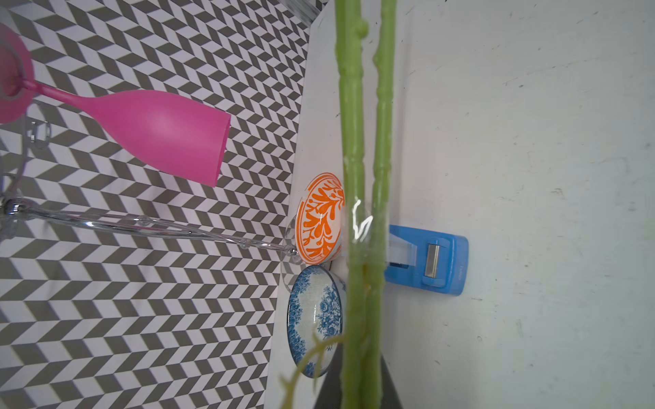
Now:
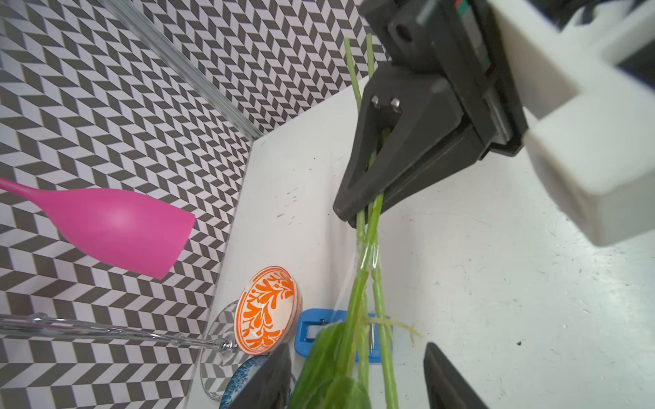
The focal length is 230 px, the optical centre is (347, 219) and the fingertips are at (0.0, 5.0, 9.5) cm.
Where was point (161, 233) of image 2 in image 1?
[197, 135]
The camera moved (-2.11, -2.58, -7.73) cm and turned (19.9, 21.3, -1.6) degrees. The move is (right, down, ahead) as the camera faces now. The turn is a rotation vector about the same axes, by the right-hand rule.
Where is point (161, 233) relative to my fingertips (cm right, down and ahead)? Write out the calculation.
In image 1: (197, 135)
Lens distortion: small
With the camera's turn undone = (197, 135) rotated by (-19.9, -21.3, 1.6) degrees = (53, 197)
Disparity in x = 53 - 161 = -108 px
Pixels from centre = 53 - 347 = -294 px
Depth = (focal length · move right - pixels from centre · move ahead) / disparity = (230 · (-2.11) - (-294) · (-7.73)) / (-108) = (-485.3 - 2272.62) / (-108) = -2757.92 / (-108) = 25.5 cm
Right of the camera ≈ -20.8 cm
Down from the camera ≈ 1.5 cm
Offset = (right, down, depth) - fingertips = (-20.8, 1.5, 25.5) - (0.0, 5.0, 9.5) = (-20.8, -3.5, 16.0) cm
Is that point where the fingertips would close? no
